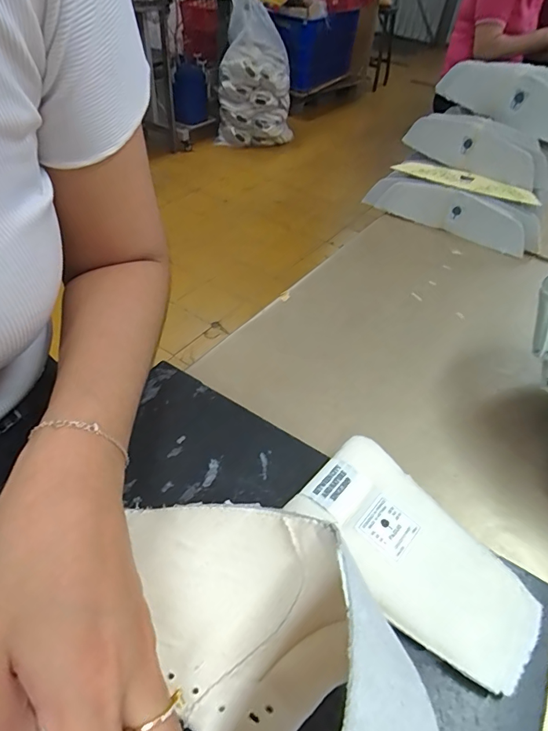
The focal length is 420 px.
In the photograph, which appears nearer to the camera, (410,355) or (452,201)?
(410,355)

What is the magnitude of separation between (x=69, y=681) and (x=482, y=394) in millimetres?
362

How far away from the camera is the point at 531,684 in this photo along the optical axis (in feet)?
0.67

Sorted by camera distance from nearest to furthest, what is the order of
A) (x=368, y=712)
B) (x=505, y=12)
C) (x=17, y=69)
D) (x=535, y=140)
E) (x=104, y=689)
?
1. (x=368, y=712)
2. (x=104, y=689)
3. (x=17, y=69)
4. (x=535, y=140)
5. (x=505, y=12)

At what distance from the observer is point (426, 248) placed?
57.1 centimetres

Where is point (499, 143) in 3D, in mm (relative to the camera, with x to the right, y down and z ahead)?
(294, -289, 553)

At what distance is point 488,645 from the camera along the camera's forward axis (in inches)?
8.24

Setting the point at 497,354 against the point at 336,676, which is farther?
the point at 497,354

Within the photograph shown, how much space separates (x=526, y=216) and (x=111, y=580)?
1.933 ft

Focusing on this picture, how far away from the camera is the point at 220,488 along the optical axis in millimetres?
270

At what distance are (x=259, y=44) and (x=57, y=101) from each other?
267.7 centimetres

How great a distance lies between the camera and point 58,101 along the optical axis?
20.6 cm

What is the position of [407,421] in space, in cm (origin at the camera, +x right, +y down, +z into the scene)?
(11.0, 4.6, 34.8)

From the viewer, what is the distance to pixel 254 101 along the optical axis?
2452 millimetres

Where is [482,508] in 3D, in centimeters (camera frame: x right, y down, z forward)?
(14.7, 10.0, 29.8)

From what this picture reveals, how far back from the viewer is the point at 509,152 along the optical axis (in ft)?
1.80

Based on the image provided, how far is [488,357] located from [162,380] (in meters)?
0.30

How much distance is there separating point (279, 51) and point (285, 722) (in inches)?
116.14

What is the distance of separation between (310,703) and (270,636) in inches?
1.24

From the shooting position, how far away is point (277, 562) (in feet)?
0.72

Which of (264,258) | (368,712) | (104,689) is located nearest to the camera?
(368,712)

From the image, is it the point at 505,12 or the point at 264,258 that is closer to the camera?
the point at 505,12

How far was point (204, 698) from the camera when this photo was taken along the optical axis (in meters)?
0.19
